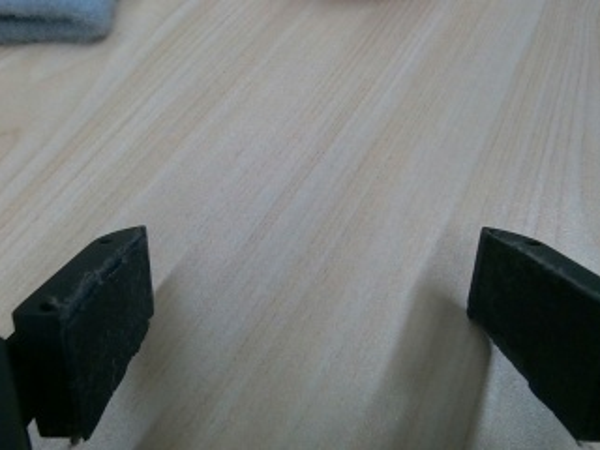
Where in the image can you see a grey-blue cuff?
[27, 17]

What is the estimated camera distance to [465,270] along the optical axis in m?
0.111

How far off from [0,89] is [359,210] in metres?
0.128

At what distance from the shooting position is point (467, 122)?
0.137 m

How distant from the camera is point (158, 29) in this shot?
0.151 m

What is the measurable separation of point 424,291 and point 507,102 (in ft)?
0.256

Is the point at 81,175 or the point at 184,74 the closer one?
the point at 81,175

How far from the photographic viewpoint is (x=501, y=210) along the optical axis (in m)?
0.121

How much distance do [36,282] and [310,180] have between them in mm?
80

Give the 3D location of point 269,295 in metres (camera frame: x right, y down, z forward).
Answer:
(-0.008, 0.018, 0.105)

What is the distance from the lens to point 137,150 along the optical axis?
0.405ft

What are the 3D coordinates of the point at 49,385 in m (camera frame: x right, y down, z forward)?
(-0.037, 0.024, 0.057)

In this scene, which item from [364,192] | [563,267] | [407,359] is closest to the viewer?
[563,267]

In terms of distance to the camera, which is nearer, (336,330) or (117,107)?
(336,330)

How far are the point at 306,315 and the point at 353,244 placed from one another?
0.079 ft

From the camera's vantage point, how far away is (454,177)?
0.126 meters

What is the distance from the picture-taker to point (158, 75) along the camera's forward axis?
139mm

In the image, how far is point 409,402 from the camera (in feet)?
0.311
